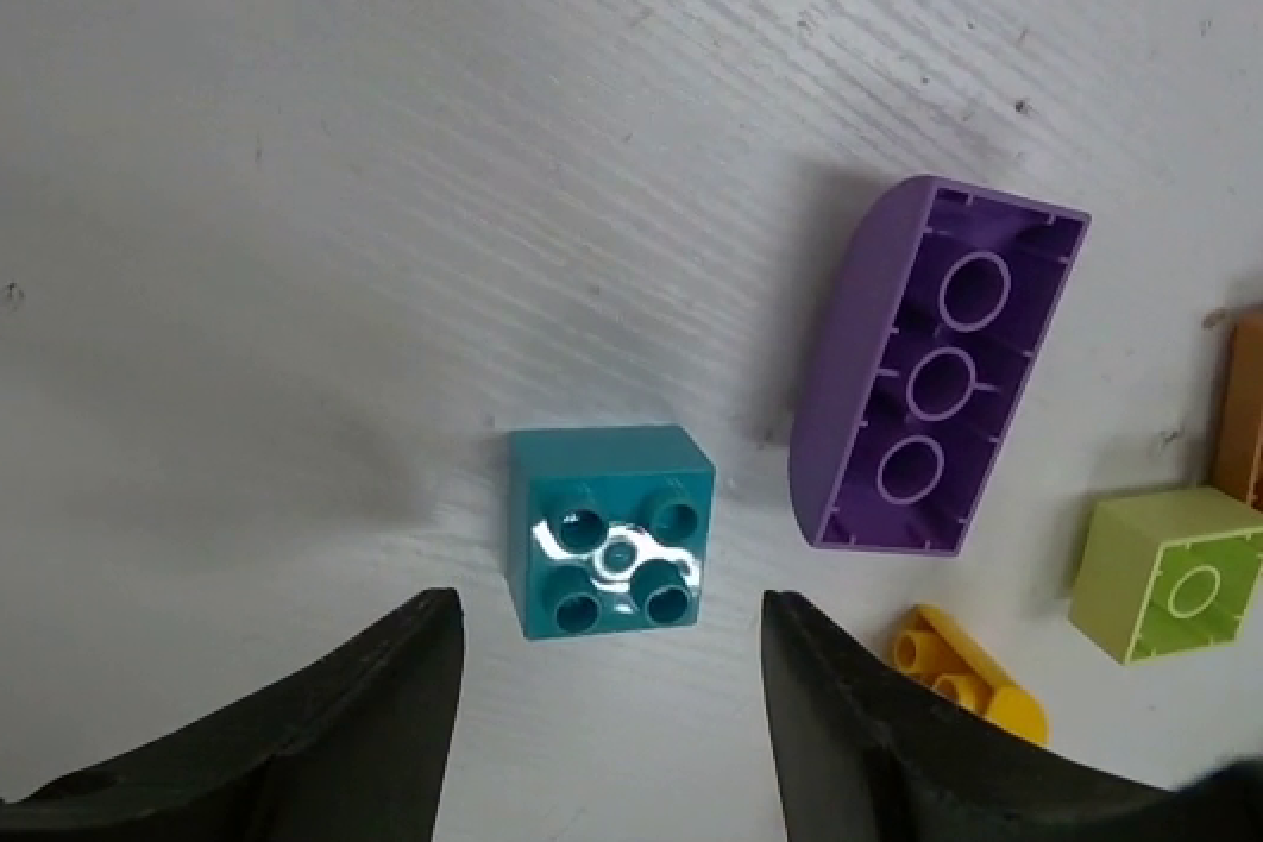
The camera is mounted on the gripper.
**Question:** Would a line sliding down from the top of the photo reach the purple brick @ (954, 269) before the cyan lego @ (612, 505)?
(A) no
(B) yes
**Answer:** B

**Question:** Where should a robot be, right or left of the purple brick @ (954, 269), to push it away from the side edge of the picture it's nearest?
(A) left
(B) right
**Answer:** B

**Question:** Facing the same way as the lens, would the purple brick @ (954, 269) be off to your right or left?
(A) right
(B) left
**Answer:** A

